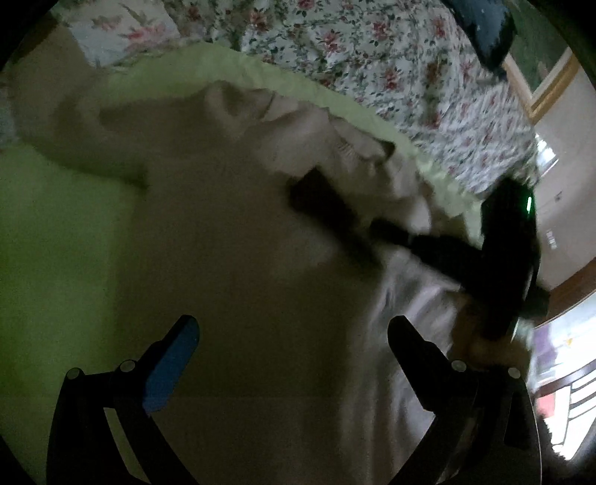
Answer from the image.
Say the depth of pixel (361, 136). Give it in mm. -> Approx. 343mm.
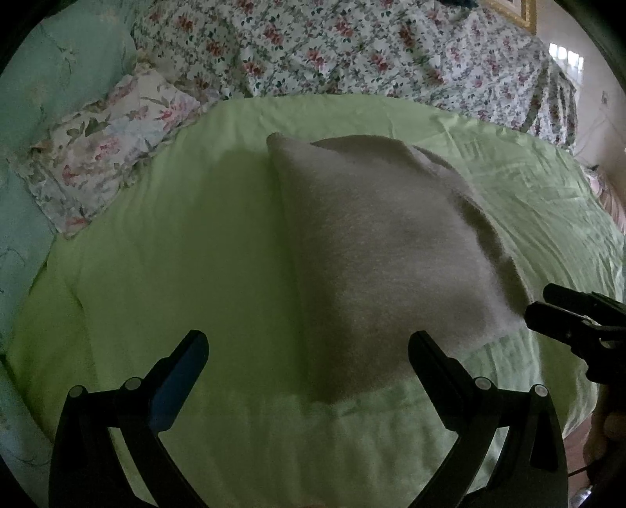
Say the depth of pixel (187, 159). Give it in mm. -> Approx. 350mm.
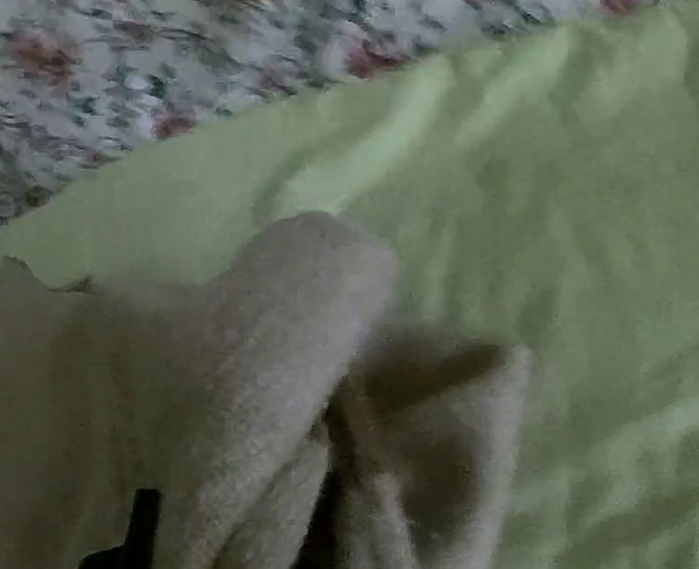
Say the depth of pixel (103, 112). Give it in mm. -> Approx. 337mm.
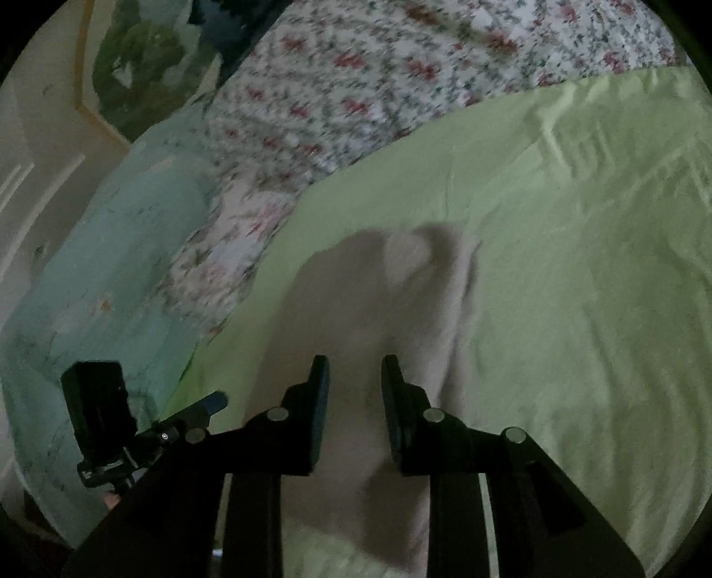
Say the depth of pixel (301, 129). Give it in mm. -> Approx. 459mm.
